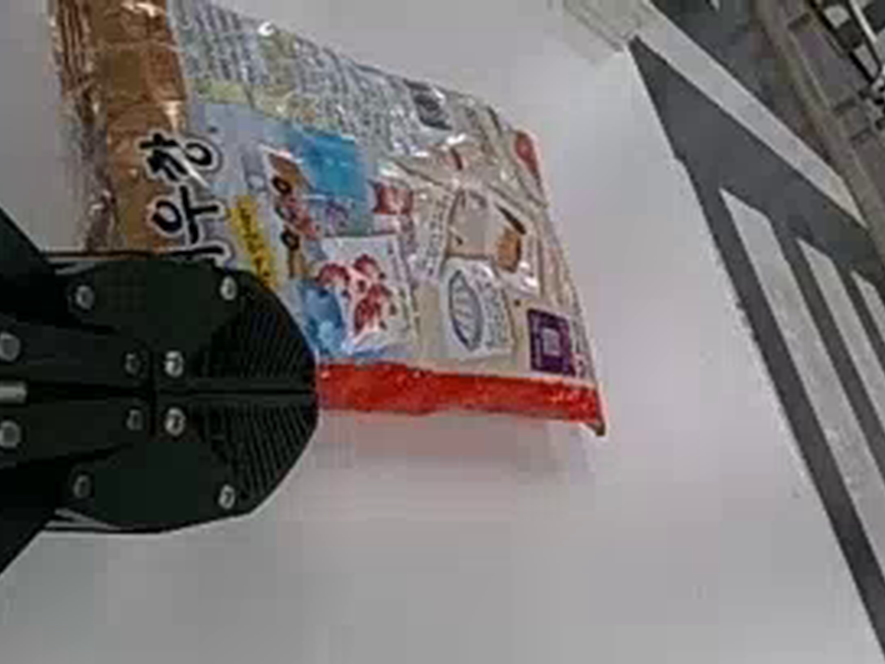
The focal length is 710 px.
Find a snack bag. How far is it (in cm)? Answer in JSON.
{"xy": [297, 167], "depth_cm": 23.0}
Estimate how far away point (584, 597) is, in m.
0.312
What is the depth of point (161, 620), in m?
0.192
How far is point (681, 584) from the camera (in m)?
0.369
